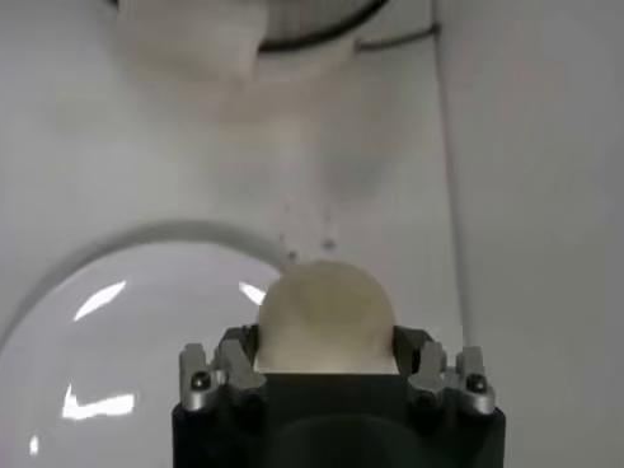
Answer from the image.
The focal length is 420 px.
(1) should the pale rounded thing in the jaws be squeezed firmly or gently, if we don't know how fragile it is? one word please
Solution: gently
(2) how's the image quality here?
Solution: it's pretty soft and blurry, with bright glare spots on the shiny dish.
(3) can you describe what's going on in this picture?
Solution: a black gripper with metal fittings is holding a pale, rounded object over a white surface. a shiny white round dish sits off to the left, and there's a blurry pale thing with a dark curved edge near the top.
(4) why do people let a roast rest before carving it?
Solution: resting lets the juices settle so less of them run out when you cut it.
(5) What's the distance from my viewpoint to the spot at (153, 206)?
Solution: 387 millimeters
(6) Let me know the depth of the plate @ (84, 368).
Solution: 350 millimeters
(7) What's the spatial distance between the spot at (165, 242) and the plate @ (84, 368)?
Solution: 125 millimeters
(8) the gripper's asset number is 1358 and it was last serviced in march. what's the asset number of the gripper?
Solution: it's 1358
